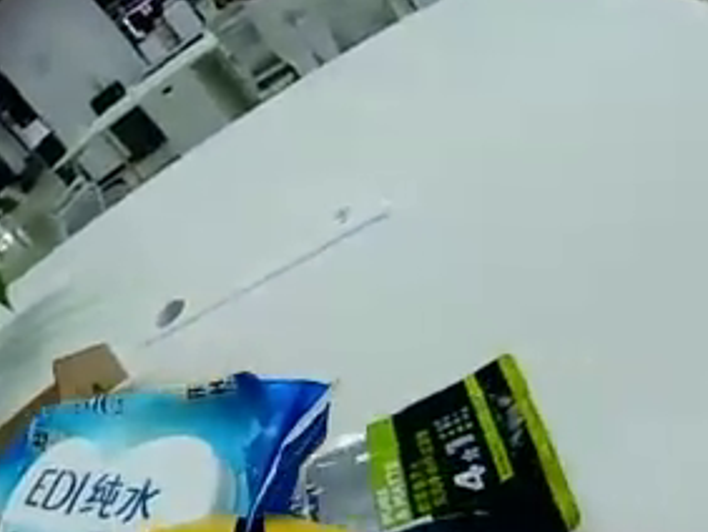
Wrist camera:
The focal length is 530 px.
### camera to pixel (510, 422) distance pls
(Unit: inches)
Approximately 10.1 in

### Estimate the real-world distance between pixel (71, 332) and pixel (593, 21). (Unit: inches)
Approximately 31.7 in

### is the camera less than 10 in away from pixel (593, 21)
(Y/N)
N

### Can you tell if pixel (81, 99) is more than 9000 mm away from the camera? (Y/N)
N

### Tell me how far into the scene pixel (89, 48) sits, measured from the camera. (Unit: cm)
Approximately 481.5 cm

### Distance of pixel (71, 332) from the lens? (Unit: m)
Approximately 0.672 m

